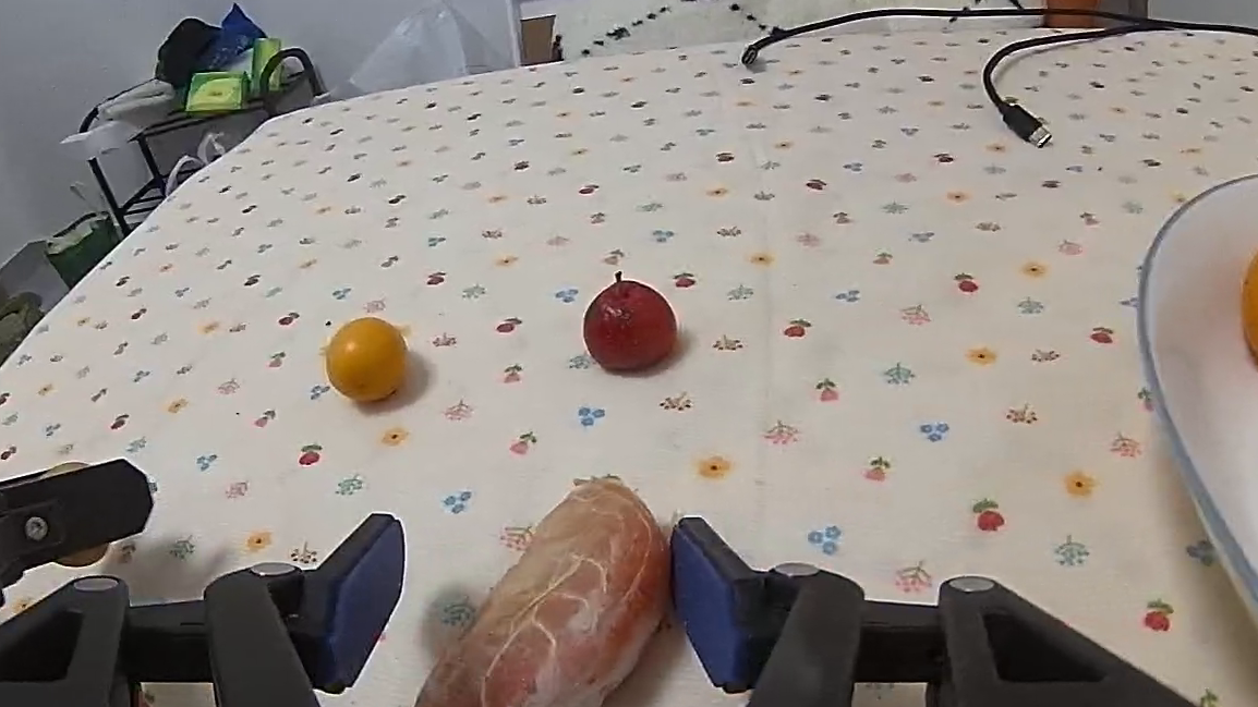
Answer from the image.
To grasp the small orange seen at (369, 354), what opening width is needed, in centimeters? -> About 2.4 cm
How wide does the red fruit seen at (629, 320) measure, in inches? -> About 1.0 in
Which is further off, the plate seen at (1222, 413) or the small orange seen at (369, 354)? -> The small orange
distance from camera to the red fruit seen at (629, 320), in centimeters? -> About 21.7 cm
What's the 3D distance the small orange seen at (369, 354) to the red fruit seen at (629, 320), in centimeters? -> About 7.5 cm
